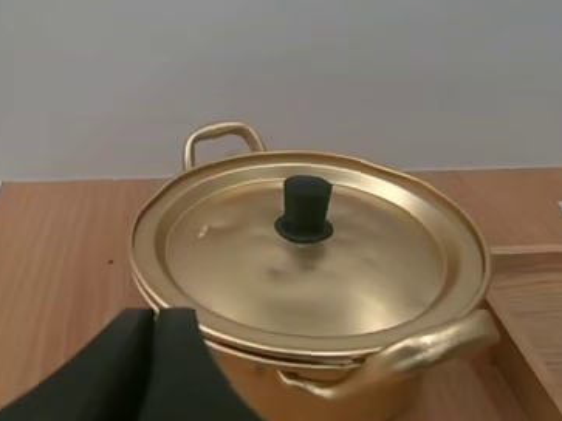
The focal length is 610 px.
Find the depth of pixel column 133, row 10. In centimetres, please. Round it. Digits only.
42
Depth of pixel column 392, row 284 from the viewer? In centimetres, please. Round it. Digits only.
27
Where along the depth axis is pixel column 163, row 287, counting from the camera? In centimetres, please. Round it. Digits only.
26
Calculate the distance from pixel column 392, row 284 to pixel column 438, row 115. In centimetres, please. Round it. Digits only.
27
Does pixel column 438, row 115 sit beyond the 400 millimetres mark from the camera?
yes
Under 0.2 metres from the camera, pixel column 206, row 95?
no
